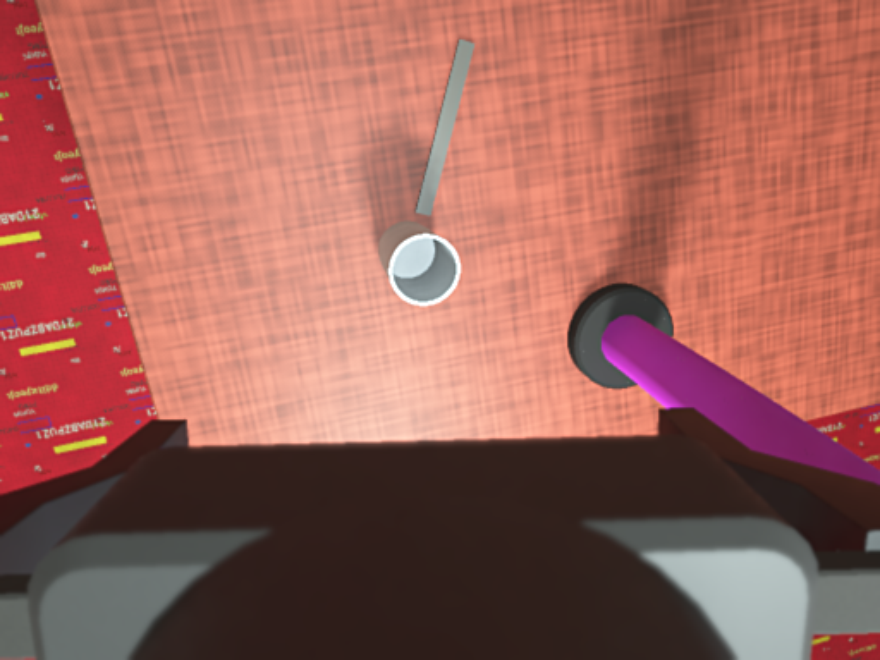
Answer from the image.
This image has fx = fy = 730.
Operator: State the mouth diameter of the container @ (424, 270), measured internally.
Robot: About 46 mm.
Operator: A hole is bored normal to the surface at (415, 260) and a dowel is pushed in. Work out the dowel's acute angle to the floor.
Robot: About 90 degrees.
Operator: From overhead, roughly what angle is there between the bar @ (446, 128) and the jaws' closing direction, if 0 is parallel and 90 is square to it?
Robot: About 74 degrees.
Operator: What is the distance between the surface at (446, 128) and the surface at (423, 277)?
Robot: About 113 mm.
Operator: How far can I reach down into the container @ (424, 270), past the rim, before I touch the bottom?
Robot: About 69 mm.
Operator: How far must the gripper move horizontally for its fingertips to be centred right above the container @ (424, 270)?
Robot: About 75 mm.
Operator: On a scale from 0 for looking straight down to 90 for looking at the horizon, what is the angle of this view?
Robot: About 21 degrees.
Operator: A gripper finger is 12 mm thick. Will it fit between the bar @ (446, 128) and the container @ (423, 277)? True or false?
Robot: False.
